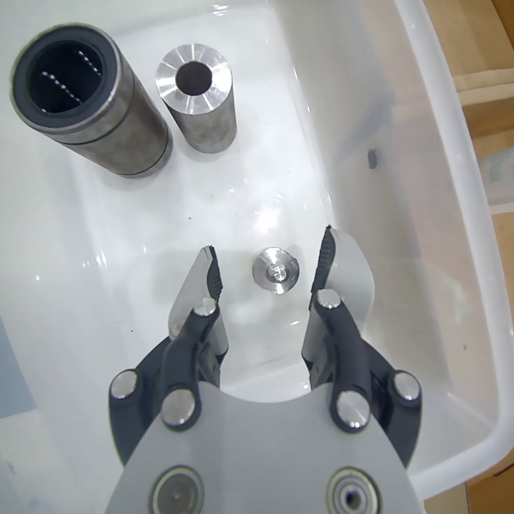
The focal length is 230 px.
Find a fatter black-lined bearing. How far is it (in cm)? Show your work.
Position in the image: (90, 101)
Edges: (45, 135), (136, 77)
Size in pixels = √((136 - 45)² + (135 - 77)²) = 108 px
Actual size ≈ 4.7 cm
Depth = focal length · actual size / size in pixels = 230 · 4.7 / 108 = 10.0 cm
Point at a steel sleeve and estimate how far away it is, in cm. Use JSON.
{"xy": [198, 100], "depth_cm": 11.3}
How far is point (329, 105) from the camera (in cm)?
14.4
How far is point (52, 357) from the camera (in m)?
0.151
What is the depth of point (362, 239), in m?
0.152
